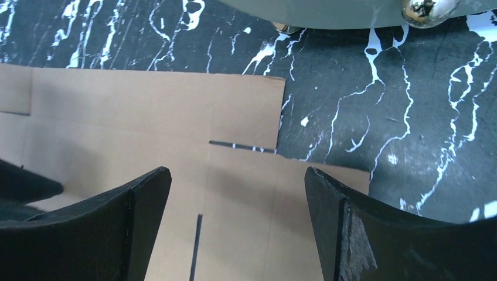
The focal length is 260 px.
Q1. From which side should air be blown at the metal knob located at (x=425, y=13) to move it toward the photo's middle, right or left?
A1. right

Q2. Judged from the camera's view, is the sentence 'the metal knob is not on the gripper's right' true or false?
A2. false

